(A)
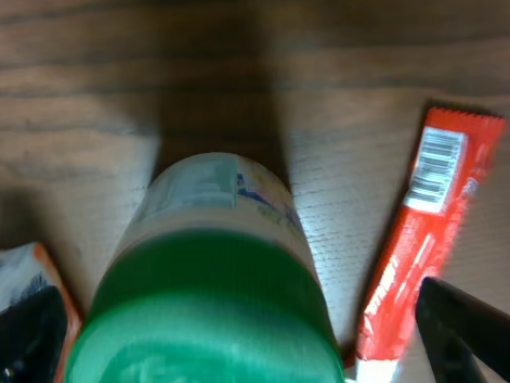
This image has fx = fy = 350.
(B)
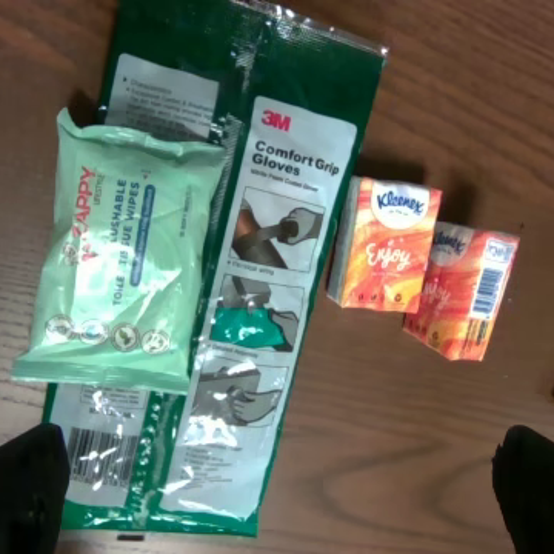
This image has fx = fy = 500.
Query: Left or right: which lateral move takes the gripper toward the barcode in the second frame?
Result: Left.
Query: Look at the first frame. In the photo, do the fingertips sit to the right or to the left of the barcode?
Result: Left.
